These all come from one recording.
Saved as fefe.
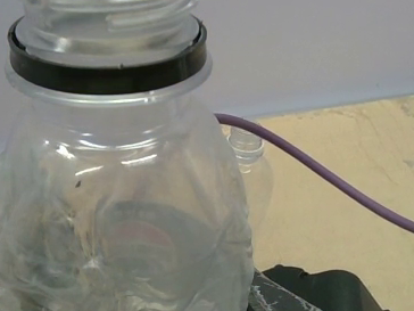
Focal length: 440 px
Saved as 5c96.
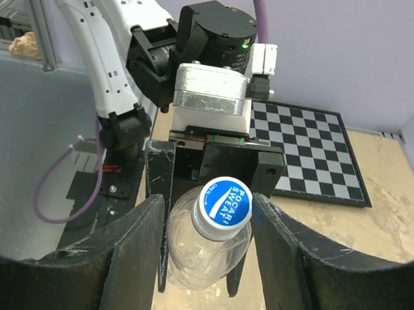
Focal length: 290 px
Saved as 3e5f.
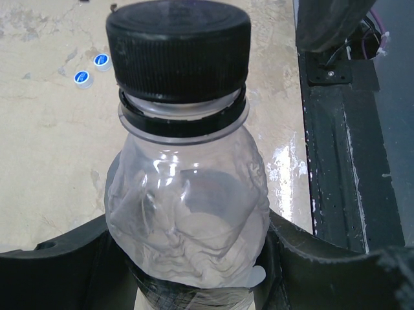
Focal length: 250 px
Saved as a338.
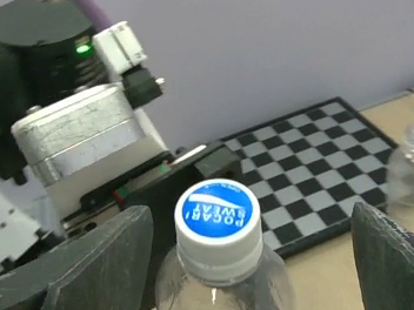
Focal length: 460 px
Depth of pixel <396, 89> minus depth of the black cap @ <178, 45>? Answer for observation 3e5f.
359 millimeters
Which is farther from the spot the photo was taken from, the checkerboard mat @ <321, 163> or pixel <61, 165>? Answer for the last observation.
The checkerboard mat @ <321, 163>
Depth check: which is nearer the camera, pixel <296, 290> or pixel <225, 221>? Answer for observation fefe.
Pixel <225, 221>
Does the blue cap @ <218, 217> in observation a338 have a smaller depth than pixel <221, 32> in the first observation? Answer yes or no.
Yes
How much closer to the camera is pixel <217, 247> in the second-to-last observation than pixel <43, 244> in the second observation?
421 millimeters
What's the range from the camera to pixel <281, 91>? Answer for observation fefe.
814 millimeters
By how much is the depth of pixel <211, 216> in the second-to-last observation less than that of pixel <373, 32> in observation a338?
801 millimeters
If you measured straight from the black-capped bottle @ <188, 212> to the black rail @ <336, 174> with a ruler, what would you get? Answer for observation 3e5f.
353 millimeters
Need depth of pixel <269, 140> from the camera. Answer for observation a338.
833 millimeters
